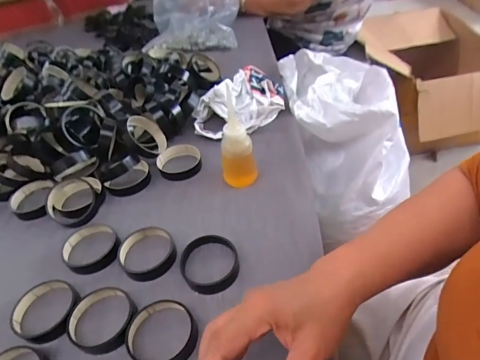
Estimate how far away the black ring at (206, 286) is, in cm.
40.2
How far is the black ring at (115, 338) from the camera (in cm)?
36.9
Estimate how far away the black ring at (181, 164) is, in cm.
53.4
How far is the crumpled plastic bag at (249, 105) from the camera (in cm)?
61.5
